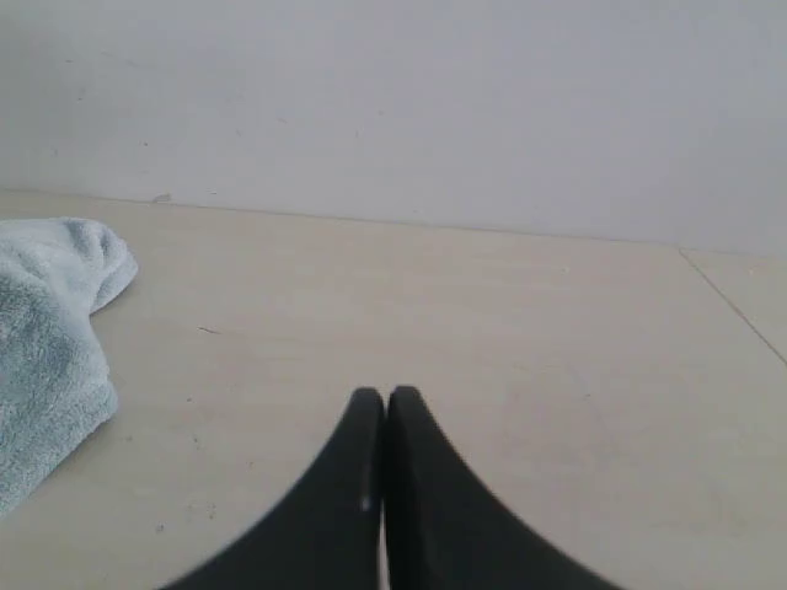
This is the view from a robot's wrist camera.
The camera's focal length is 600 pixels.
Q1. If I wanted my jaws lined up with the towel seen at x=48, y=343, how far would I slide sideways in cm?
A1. left by 21.1 cm

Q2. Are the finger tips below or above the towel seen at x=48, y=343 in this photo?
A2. below

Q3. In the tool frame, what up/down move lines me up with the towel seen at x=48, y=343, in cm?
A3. down by 10.5 cm

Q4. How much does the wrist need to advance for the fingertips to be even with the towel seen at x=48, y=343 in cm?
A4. around 24.3 cm

